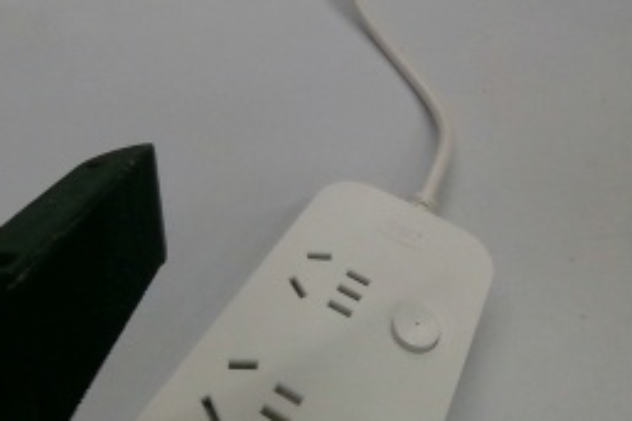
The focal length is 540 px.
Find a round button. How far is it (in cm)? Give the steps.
Position in the image: (414, 323)
Endpoints: (392, 328), (438, 328)
Size in pixels = 438 - 392 = 46 px
Actual size ≈ 1.4 cm
Depth = focal length × actual size / size in pixels = 540 × 1.4 / 46 = 16.4 cm
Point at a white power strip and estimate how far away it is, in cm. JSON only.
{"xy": [335, 345], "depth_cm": 14.9}
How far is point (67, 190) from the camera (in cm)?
7.9
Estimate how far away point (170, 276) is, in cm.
19.2
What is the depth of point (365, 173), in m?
0.247
